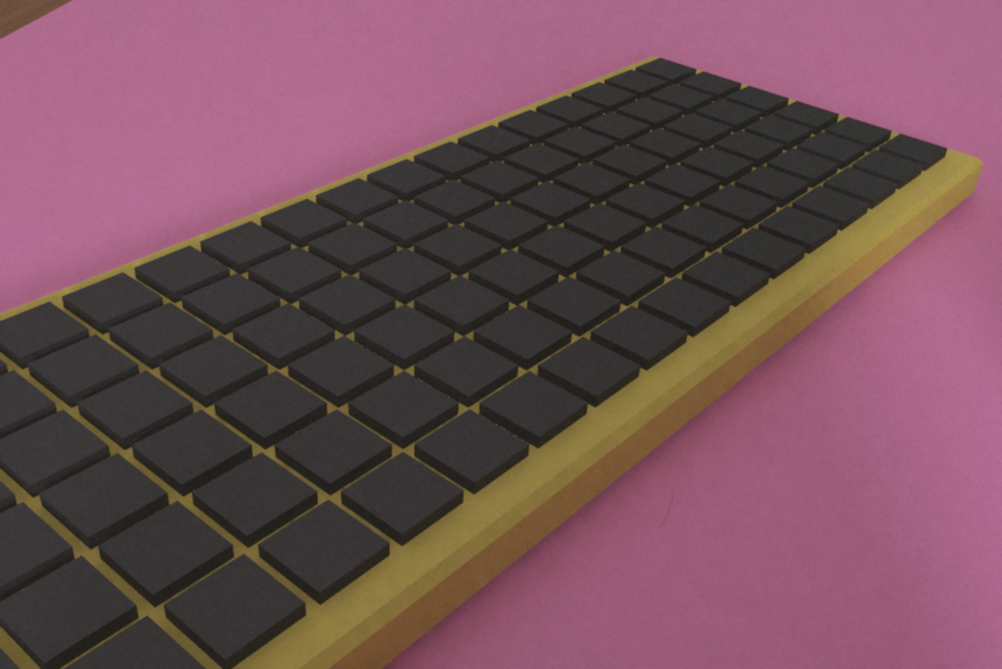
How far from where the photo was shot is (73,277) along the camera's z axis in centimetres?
29.0

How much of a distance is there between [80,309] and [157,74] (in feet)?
0.64

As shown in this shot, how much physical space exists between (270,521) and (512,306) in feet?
0.30

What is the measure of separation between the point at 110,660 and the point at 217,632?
0.63 inches

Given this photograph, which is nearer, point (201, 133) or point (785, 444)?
point (785, 444)

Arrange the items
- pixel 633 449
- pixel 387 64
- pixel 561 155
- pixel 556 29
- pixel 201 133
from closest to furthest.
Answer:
pixel 633 449 < pixel 561 155 < pixel 201 133 < pixel 387 64 < pixel 556 29

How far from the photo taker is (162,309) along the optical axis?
248mm

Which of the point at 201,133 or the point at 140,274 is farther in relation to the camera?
the point at 201,133

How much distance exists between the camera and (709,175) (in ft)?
1.07

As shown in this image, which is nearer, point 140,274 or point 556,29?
point 140,274

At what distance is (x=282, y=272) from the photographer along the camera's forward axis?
10.43 inches

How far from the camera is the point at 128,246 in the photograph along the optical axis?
30.5 cm

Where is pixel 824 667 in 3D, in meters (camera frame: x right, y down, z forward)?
(0.057, 0.059, 0.194)

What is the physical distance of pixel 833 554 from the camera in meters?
0.22

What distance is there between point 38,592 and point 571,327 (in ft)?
0.42

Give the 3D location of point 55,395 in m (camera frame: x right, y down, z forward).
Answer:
(-0.092, 0.012, 0.225)

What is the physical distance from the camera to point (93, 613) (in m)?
0.17

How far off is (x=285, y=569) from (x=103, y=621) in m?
0.03

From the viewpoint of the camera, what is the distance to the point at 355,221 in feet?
0.96

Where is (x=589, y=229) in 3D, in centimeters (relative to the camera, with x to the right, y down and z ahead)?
(2.4, -2.8, 29.1)

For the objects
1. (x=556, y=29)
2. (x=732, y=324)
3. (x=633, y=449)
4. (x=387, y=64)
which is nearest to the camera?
(x=633, y=449)

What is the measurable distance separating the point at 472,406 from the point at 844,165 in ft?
0.56

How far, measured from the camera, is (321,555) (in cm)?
18.7
